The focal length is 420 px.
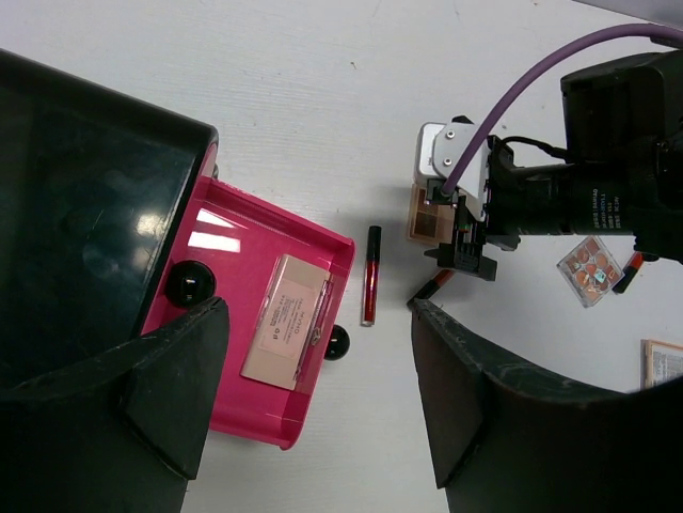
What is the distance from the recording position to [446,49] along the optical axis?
52.4 cm

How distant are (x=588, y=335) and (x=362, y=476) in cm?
32.4

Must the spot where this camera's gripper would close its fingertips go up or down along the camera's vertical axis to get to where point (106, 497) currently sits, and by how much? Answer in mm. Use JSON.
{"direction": "down", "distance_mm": 26}

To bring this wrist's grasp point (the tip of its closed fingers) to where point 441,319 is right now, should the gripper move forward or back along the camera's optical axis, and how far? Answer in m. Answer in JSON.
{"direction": "back", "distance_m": 0.031}

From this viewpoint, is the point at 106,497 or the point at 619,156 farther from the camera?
the point at 619,156

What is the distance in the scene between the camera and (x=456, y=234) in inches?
13.35

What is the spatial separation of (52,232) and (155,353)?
15.8 cm

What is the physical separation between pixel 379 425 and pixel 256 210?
24.8cm

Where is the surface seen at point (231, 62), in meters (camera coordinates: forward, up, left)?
(0.445, 0.211, 0.109)

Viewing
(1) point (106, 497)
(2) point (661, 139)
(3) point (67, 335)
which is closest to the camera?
(1) point (106, 497)

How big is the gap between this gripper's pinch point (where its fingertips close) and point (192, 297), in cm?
12.3

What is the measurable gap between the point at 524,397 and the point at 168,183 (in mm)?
214

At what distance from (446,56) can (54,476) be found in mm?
573

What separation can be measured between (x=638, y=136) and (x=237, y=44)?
1.260 feet

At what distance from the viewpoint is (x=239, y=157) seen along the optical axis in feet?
1.41

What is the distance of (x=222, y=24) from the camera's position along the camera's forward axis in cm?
44.9

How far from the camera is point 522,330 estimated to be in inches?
19.07

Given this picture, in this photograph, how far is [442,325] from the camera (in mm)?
113

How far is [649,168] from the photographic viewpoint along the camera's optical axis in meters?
0.26

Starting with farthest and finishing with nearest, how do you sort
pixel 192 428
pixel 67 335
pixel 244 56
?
pixel 244 56 > pixel 67 335 > pixel 192 428

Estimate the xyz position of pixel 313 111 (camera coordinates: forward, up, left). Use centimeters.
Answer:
(46.0, 16.4, 2.2)

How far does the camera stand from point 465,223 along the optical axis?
33.7cm

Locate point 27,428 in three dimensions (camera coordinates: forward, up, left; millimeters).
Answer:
(54, -22, 40)

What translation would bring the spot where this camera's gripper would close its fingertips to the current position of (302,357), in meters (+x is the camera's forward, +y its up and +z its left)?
(0.198, -0.063, 0.020)

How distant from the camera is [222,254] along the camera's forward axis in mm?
341

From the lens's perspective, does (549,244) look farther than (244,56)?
Yes

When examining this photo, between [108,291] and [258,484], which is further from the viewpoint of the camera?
[258,484]
